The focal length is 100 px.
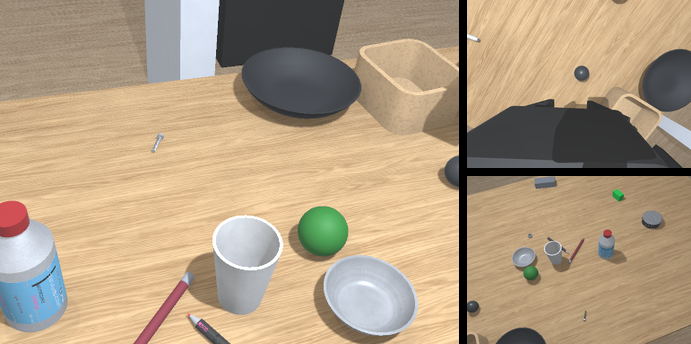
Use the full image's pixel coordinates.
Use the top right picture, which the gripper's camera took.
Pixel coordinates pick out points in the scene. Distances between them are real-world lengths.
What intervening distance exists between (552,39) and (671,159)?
177.5cm

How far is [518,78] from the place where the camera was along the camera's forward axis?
0.939ft

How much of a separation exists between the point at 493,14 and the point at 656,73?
1.625ft

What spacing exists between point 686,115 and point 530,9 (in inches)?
77.92

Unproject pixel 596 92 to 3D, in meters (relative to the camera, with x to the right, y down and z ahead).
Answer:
(0.055, 0.029, 0.311)

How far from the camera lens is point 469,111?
0.974 feet

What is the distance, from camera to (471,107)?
0.295m

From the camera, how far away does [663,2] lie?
0.270 meters

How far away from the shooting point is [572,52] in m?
0.281

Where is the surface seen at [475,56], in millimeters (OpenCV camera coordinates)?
(-287, -75, 267)

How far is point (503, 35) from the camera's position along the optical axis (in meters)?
0.261

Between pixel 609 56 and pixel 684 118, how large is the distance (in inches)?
69.03

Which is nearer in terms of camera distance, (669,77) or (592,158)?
(592,158)

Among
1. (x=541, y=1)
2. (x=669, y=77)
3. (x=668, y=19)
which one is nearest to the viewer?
(x=541, y=1)

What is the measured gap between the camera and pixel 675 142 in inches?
54.05

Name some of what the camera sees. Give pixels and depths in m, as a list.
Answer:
- plug (472, 37): 0.247 m
- bowl (668, 81): 0.315 m
- ball (581, 73): 0.253 m
- bin (633, 110): 0.330 m

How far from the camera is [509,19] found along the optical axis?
0.832ft
